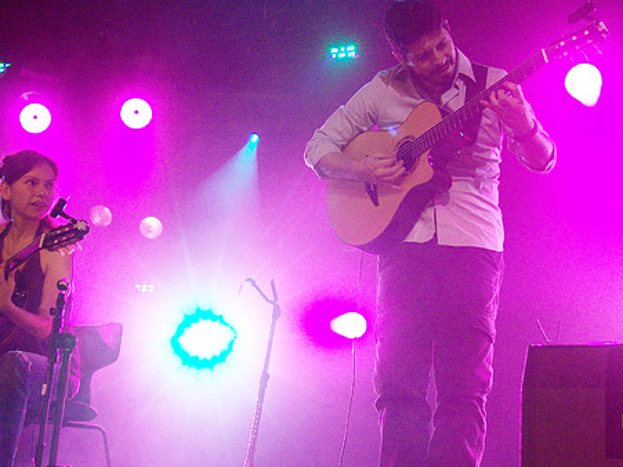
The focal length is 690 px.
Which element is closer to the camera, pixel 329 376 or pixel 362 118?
pixel 362 118

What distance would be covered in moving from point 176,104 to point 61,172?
1.21 metres

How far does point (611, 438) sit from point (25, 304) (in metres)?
2.93

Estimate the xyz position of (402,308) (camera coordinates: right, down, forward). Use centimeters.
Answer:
(34, 28, 259)

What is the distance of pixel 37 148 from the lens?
617 cm

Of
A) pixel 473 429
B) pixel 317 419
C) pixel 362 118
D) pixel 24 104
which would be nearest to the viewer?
pixel 473 429

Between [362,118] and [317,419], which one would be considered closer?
[362,118]

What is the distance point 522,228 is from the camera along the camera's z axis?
16.2 feet

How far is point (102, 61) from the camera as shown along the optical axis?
6.01 m

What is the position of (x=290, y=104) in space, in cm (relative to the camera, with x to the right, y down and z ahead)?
(-17, -109, 578)

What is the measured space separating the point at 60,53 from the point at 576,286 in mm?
4655

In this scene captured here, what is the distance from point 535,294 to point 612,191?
34.8 inches

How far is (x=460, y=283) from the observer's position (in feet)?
8.29

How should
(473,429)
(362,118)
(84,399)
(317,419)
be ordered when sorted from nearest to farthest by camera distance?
(473,429), (362,118), (84,399), (317,419)

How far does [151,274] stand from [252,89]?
180 cm

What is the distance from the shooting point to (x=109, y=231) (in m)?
6.04

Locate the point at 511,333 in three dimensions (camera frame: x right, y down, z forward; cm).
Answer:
(143, 71, 490)

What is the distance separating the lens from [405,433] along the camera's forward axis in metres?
2.42

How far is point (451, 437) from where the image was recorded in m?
2.31

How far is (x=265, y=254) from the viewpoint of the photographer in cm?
563

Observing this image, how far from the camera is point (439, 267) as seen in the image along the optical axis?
2586 millimetres

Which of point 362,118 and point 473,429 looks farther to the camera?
point 362,118

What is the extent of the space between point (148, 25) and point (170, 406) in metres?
3.16
